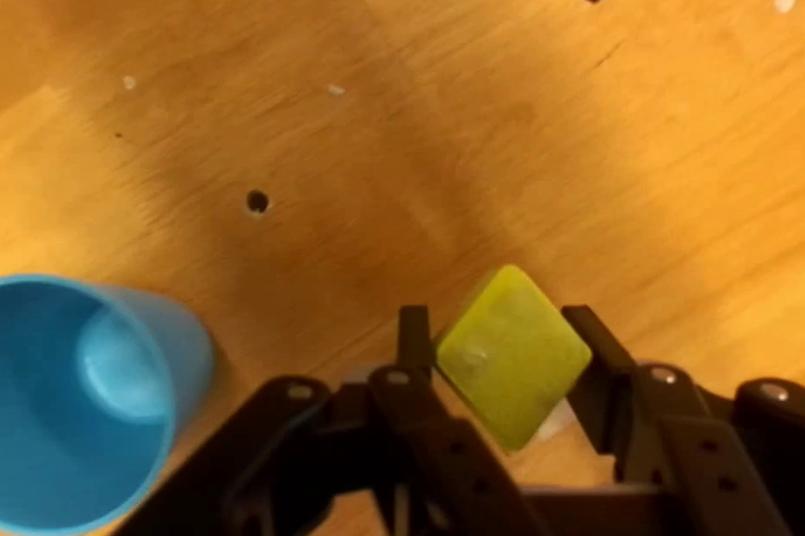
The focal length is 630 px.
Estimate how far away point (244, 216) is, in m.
0.256
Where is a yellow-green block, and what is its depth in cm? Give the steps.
Pixel: (514, 356)
Edges: (467, 306), (554, 405)
Size in the image = sqrt((554 - 467)**2 + (405 - 306)**2) = 132 px
Real size ~ 3.1 cm
Depth = focal length * real size / size in the image = 630 * 3.1 / 132 = 14.8 cm
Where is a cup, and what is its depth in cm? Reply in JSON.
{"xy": [63, 365], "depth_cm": 24.3}
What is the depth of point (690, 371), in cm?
25.6
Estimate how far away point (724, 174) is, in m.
0.254
